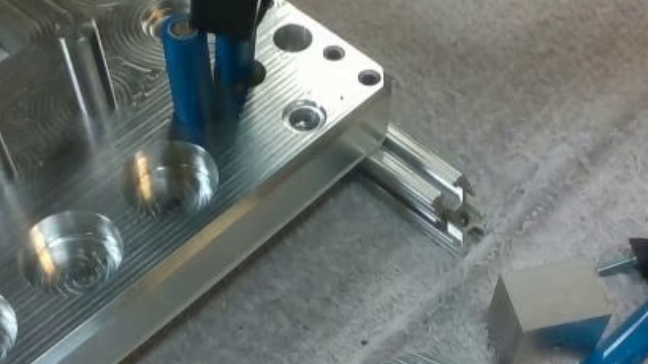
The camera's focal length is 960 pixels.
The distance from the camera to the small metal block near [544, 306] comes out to 39.9 centimeters.
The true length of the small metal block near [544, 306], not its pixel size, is 5.3 centimeters.
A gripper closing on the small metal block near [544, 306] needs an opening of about 3.4 centimeters.
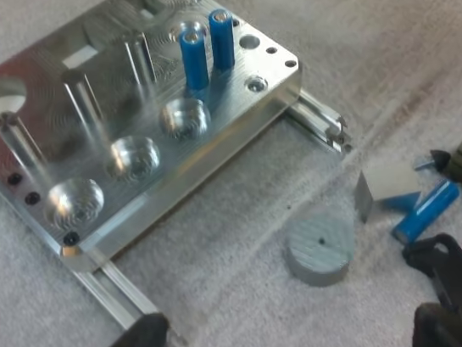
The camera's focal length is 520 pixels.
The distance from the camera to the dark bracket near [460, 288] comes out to 38.3 centimeters.
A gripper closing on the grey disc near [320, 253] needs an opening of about 4.9 centimeters.
